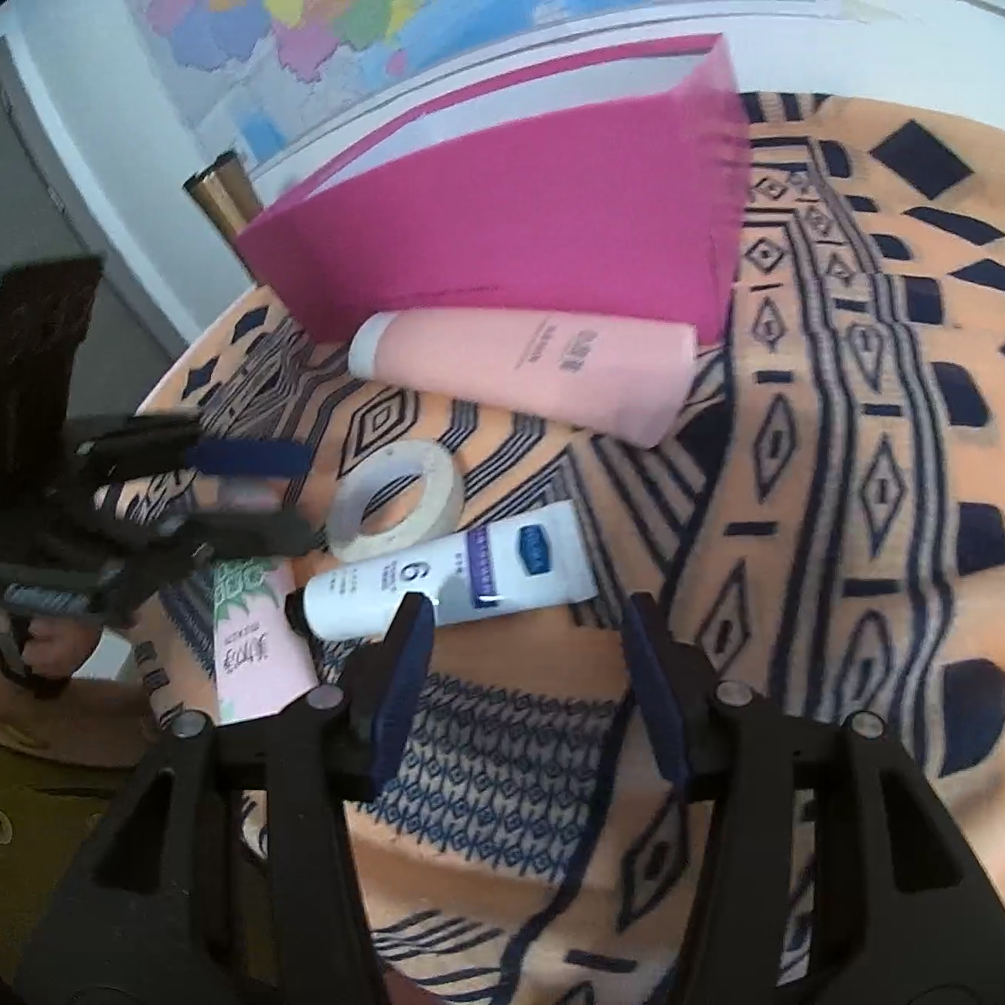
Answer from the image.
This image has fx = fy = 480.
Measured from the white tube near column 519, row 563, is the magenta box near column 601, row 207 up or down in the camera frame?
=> up
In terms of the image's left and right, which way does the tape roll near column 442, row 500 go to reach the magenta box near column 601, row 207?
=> right
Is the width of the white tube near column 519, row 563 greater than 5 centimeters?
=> No.
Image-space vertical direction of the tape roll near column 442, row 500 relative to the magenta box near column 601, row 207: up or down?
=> down
